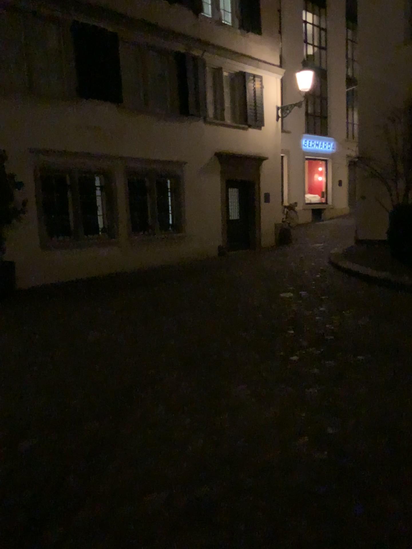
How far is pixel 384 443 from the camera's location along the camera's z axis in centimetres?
242

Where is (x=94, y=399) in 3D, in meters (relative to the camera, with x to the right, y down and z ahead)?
(-0.80, 0.94, 3.24)

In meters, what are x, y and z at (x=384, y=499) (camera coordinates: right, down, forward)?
(0.79, 1.02, 1.99)

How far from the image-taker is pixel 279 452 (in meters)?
2.41

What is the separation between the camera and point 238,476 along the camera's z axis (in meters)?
2.23

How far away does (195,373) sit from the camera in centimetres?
359

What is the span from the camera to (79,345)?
4.53 metres

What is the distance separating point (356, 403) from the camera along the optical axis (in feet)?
9.54

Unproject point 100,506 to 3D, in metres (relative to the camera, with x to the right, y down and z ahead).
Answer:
(-0.48, 1.10, 2.09)

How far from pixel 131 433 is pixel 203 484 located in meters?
0.71

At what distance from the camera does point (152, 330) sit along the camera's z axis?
193 inches

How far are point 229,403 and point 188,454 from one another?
642mm

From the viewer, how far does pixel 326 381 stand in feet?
10.7

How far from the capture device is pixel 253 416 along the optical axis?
9.28ft
